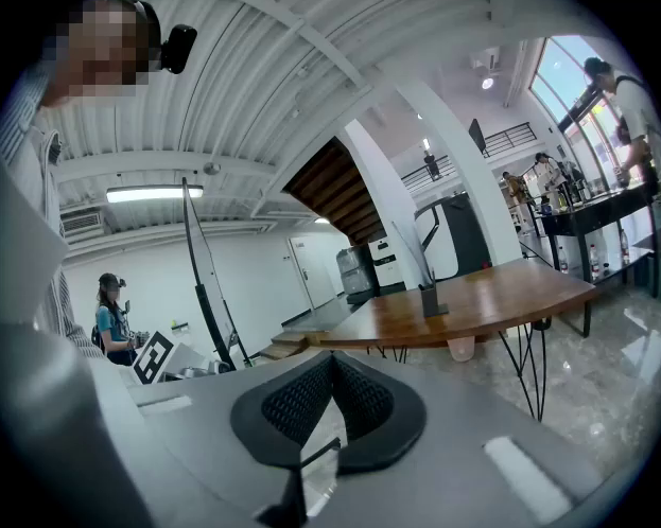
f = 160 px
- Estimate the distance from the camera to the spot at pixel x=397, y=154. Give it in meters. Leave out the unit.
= 5.72
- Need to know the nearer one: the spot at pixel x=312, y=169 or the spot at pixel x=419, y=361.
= spot at pixel x=419, y=361
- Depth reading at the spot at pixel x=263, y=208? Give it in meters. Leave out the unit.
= 2.96
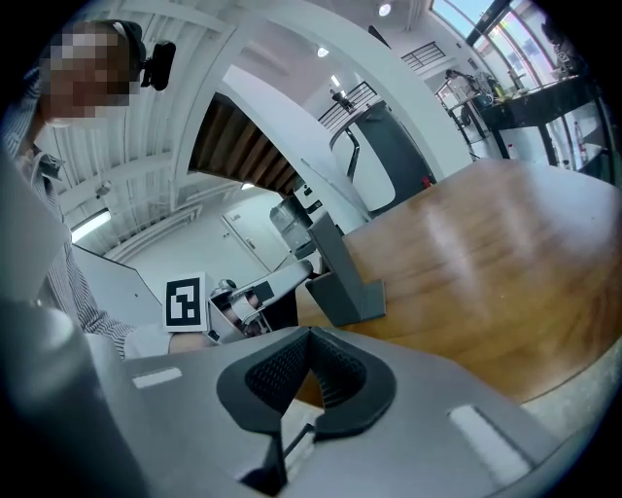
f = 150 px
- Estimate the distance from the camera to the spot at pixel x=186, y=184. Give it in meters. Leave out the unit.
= 1.80
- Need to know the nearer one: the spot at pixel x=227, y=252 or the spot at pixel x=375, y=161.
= spot at pixel x=375, y=161
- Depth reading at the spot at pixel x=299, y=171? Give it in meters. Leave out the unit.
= 1.15
